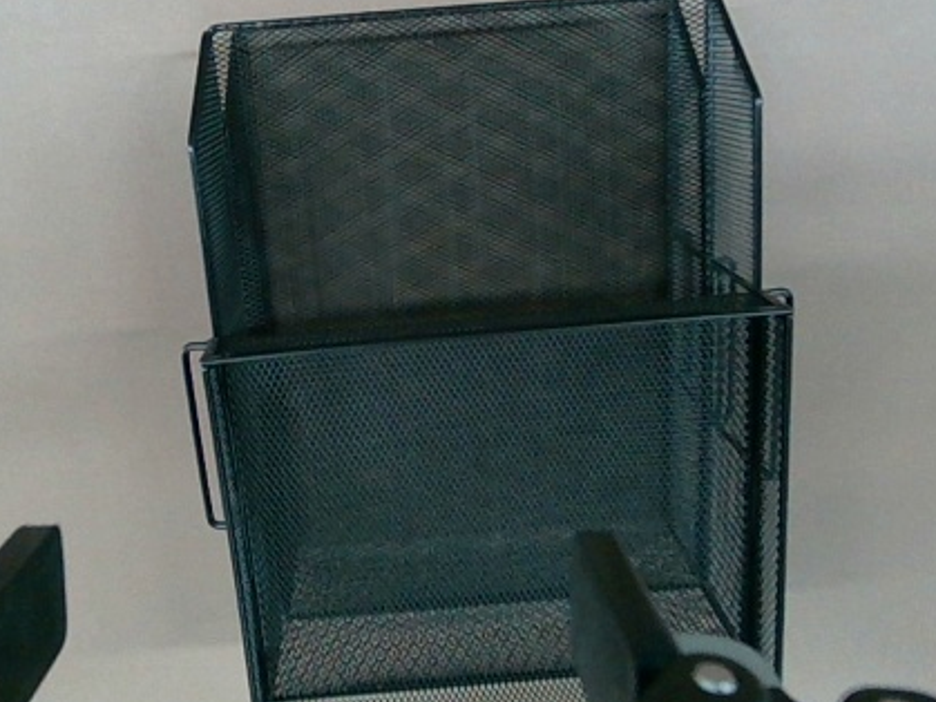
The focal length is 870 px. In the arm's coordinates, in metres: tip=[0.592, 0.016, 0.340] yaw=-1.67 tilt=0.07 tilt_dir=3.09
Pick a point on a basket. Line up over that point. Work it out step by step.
Basket: pixel (499, 334)
Spot straight below the gripper: (356, 232)
Gap right in the picture ≈ 0.061 m
Gap up in the picture ≈ -0.014 m
Picture right, in the arm's axes = (cos(yaw), sin(yaw)) = (cos(-1.67), sin(-1.67)) = (-0.099, -0.995)
Picture up, in the arm's axes = (-sin(yaw), cos(yaw)) = (0.995, -0.099)
Move = gap right × picture right + gap up × picture up = 0.061 × (-0.099, -0.995) + (-0.014) × (0.995, -0.099) = (-0.020, -0.059) m
Goal = tip + move = (0.592, 0.016) + (-0.020, -0.059) = (0.572, -0.043) m
Distance to move = √((-0.020)² + (-0.059)²) = 0.062 m
Lined up before moving (within 0.02 m)? 0.062 ≥ 0.02, so no
